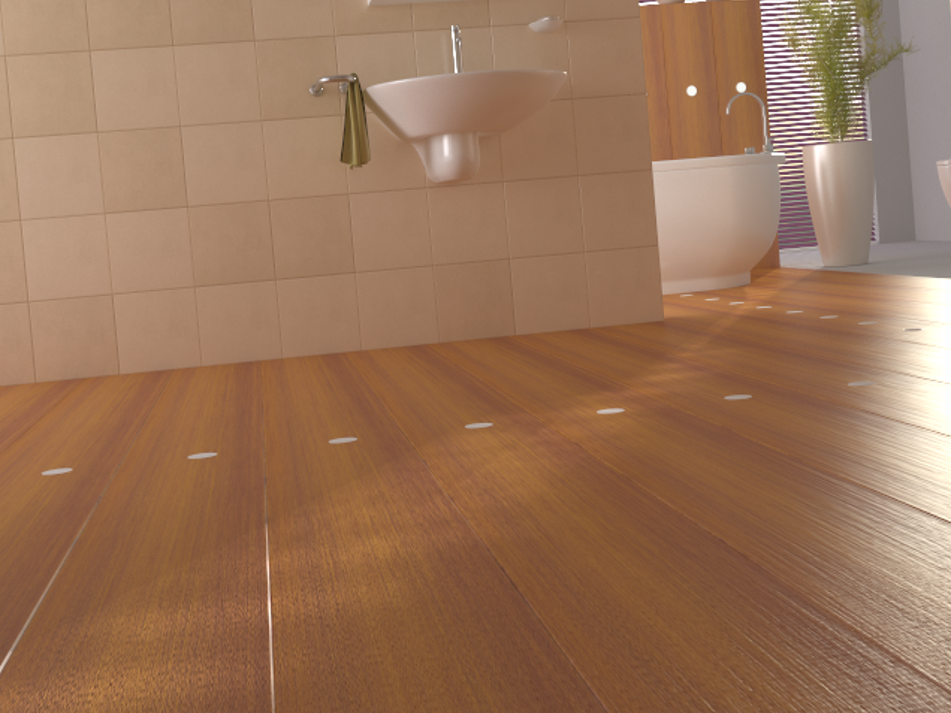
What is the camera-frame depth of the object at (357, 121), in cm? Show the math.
Edge pixels: (354, 74), (354, 167)
Physical size across the view ≈ 30.3 cm
Size in pixels = 167 − 74 = 93 px
Focal length ≈ 1330 px
Distance = focal length × physical size / size in pixels = 1330 × 30.3 / 93 = 433.3 cm
